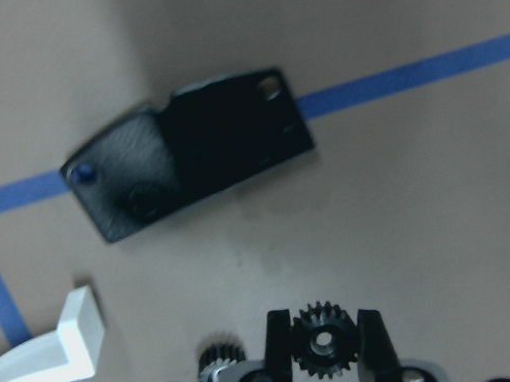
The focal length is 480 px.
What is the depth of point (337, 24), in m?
0.18
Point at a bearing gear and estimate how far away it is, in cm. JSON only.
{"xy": [323, 334], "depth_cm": 14.5}
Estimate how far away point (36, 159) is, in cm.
17.9
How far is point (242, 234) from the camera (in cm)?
19.7
